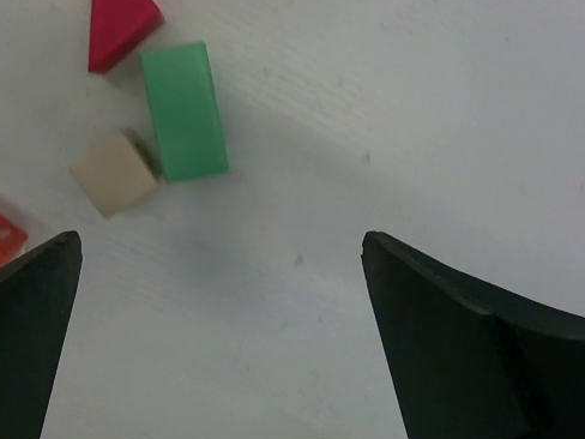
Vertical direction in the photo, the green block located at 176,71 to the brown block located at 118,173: down.
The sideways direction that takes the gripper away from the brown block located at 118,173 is right.
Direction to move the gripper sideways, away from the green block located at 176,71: right.
